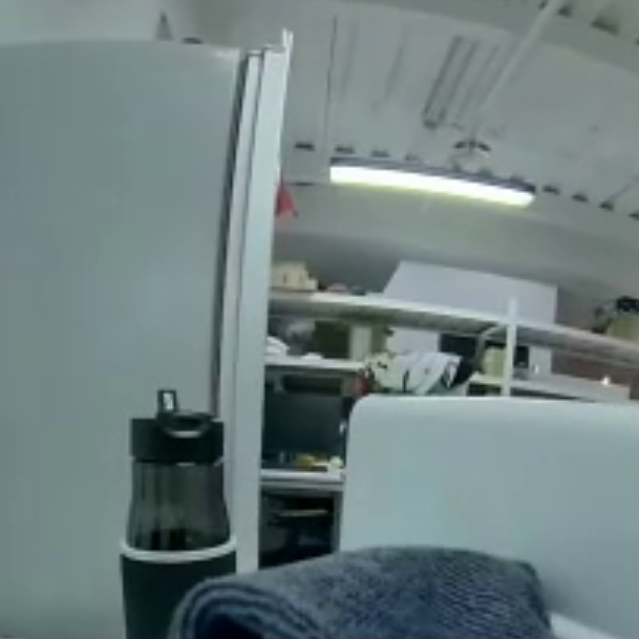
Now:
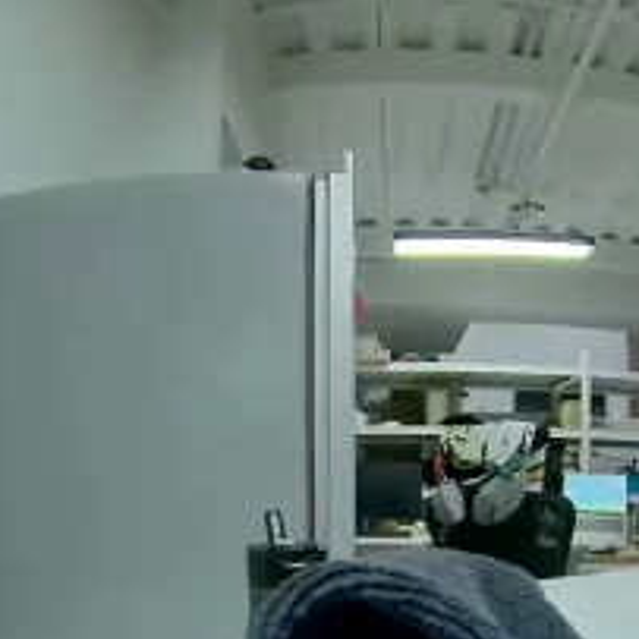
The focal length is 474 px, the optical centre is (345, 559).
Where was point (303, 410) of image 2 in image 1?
[212, 302]
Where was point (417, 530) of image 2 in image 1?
[333, 466]
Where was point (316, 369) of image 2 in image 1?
[229, 258]
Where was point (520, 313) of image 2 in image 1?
[453, 256]
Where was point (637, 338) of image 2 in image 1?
[566, 295]
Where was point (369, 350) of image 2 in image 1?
[295, 278]
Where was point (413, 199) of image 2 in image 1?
[356, 127]
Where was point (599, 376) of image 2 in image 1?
[525, 326]
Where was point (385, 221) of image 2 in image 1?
[323, 146]
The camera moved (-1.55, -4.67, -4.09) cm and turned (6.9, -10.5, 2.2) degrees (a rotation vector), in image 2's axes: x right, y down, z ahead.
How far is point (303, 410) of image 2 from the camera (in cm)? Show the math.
In image 1: (212, 302)
Lens distortion: too large to triangulate
Estimated depth ~ 58.8 cm
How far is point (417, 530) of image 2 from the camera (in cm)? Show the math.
In image 1: (333, 466)
Lens distortion: small
With the camera's turn undone = (333, 466) rotated by (-6.9, 10.5, -2.2) degrees = (418, 522)
Disparity in y = 522 - 530 = -8 px, too small to triangulate
Estimated depth ~ 292.0 cm
